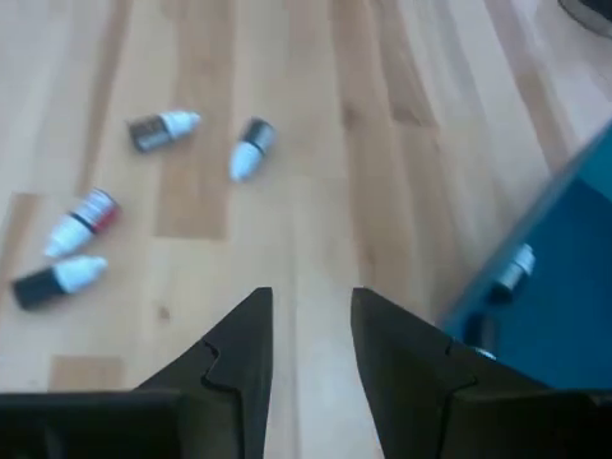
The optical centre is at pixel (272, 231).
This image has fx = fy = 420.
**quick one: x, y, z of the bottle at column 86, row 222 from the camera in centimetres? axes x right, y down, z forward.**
(-10.8, -0.5, 24.0)

